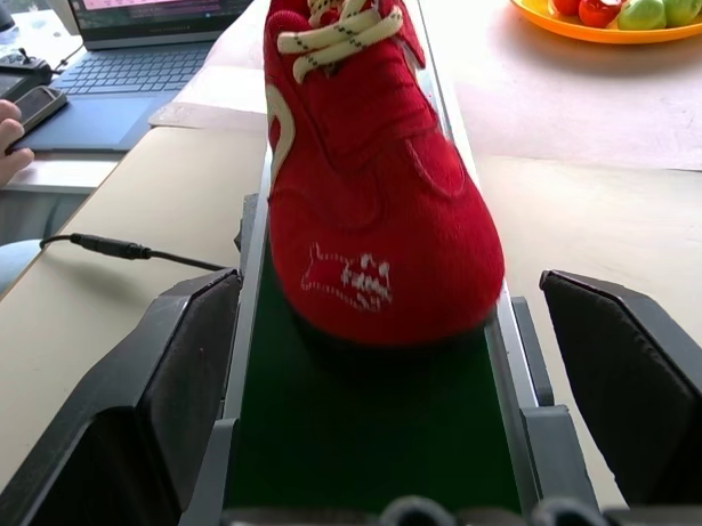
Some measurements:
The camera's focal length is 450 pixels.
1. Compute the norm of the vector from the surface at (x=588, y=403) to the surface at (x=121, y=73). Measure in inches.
Straight line: 23.4 inches.
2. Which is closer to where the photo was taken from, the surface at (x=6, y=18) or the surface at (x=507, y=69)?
The surface at (x=507, y=69), by the look of it.
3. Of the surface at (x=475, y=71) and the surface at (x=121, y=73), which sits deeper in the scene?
the surface at (x=121, y=73)
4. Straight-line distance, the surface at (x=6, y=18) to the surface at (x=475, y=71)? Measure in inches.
I get 33.6 inches.
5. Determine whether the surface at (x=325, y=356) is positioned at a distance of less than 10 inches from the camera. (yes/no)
yes
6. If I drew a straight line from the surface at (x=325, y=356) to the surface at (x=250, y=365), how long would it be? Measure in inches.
Roughly 1.0 inches in a straight line.
